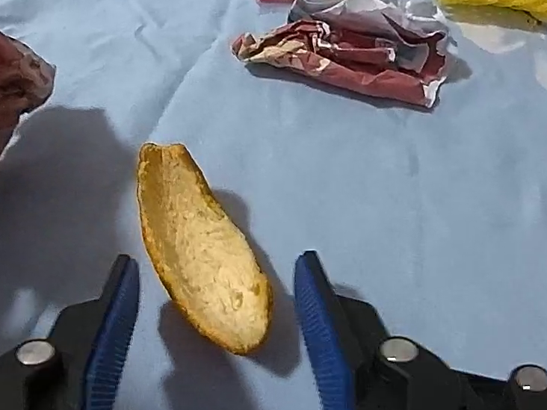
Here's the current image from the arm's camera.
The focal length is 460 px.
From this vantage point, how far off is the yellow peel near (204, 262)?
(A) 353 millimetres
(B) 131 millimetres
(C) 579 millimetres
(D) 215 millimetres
B
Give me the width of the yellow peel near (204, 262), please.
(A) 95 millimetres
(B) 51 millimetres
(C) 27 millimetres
C
